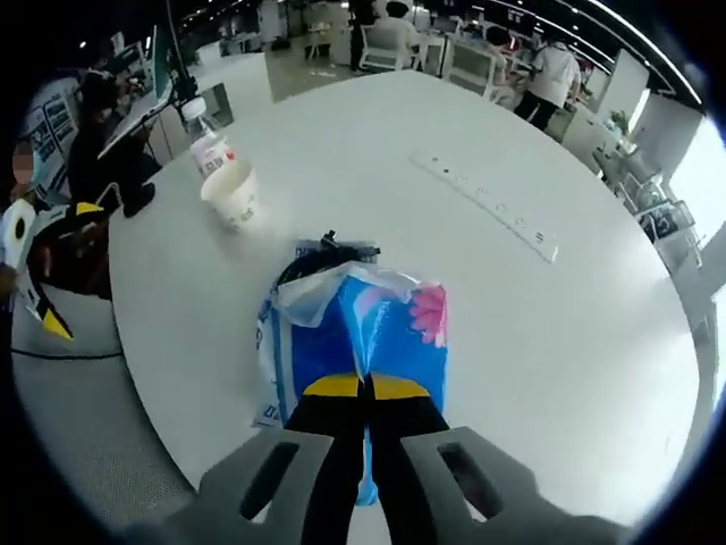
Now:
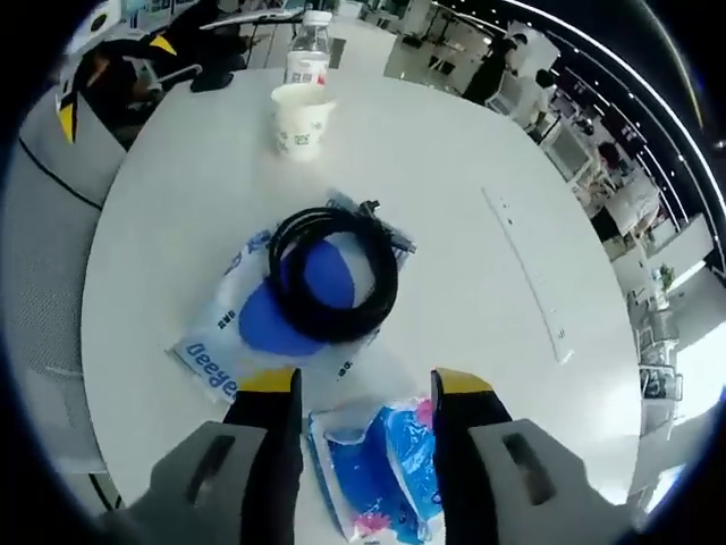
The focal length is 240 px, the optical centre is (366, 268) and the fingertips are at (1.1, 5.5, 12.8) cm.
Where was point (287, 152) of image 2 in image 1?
[240, 229]
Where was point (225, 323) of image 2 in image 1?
[277, 380]
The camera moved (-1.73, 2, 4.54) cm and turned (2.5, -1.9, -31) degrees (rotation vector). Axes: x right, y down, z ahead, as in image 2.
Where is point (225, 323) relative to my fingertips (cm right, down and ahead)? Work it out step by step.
Same point in image 1: (277, 380)
Lens distortion: too large to triangulate
Depth: about 15.9 cm
Right of the camera: about -11.0 cm
Down from the camera: about 4.3 cm
From the fingertips = (right, down, depth) - fingertips = (-11.0, 4.3, 15.9) - (1.1, 5.5, 12.8) = (-12.1, -1.2, 3.1) cm
Between the fingers? no
